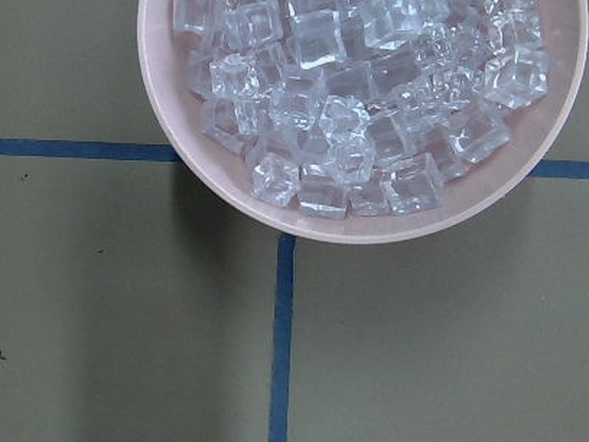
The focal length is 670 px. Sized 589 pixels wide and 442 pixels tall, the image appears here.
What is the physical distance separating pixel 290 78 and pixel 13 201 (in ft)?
0.616

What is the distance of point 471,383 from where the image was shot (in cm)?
39.1

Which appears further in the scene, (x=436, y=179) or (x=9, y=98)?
(x=9, y=98)

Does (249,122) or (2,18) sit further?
(2,18)

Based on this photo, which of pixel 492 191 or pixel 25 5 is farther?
pixel 25 5

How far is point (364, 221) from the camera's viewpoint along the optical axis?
32.6 centimetres

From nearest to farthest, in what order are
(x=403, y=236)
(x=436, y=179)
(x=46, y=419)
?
(x=403, y=236) < (x=436, y=179) < (x=46, y=419)

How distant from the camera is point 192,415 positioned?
390mm

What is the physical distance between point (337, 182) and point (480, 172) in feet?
0.227

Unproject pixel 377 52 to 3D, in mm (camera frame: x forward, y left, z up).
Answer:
(332, -41, 84)

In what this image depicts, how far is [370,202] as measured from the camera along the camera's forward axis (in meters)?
0.337

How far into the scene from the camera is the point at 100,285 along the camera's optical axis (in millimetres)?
392

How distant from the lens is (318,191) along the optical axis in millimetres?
335

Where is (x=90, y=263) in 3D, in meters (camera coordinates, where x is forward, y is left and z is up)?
(0.393, 0.122, -0.025)

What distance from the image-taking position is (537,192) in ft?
1.298

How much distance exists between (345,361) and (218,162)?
143 mm

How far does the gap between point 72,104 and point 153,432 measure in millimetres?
200

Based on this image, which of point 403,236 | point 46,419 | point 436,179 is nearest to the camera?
point 403,236

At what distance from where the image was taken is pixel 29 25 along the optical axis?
15.67 inches

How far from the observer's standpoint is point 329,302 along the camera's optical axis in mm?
393

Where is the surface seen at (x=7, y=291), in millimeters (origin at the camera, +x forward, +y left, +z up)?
(392, 171, -42)

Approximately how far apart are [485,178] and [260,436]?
0.635ft

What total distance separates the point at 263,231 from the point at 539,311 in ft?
0.536
